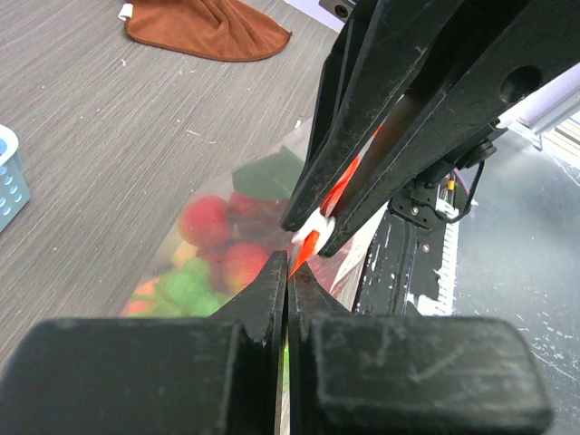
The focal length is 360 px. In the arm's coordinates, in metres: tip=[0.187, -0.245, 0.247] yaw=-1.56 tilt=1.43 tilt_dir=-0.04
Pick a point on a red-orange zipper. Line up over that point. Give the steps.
Red-orange zipper: pixel (305, 241)
Going straight down, the gripper lands at: (284, 259)
Error right in the picture ≈ -0.003 m
Error up in the picture ≈ -0.007 m (as if seen from straight overhead; perspective puts the point's pixel above the landing spot)
Picture right, in the arm's axes = (cos(yaw), sin(yaw)) = (cos(-1.56), sin(-1.56)) = (0.011, -1.000)
Picture up, in the arm's axes = (-sin(yaw), cos(yaw)) = (1.000, 0.011)
Move = error right × picture right + error up × picture up = -0.003 × (0.011, -1.000) + (-0.007) × (1.000, 0.011) = (-0.007, 0.003) m
New position = tip + move = (0.187, -0.245) + (-0.007, 0.003) = (0.180, -0.242) m
Distance to move = √((-0.007)² + 0.003²) = 0.008 m
Already lined up (within 0.02 m)? 0.008 < 0.02, so yes
